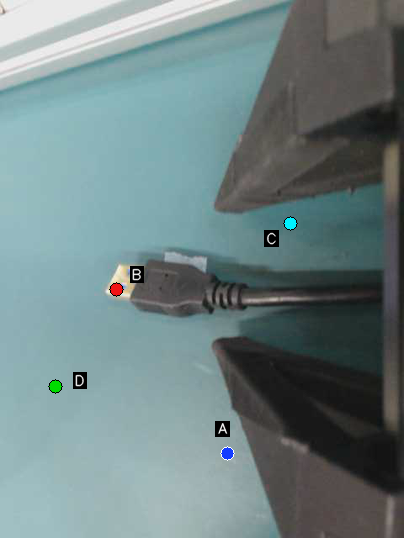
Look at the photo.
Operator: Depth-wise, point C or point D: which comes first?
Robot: Of point C and point D, the shallower in depth is point C.
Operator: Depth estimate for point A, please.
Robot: Point A has a depth from the camera of 14.2 centimetres.
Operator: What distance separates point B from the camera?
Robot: The distance between the lens and point B is 16.8 centimetres.
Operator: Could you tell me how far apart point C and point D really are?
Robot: The real-world distance between point C and point D is approximately 9.2 centimetres.
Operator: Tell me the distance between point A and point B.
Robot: Measured in 3D, the distance from point A to point B is 5.9 centimetres.
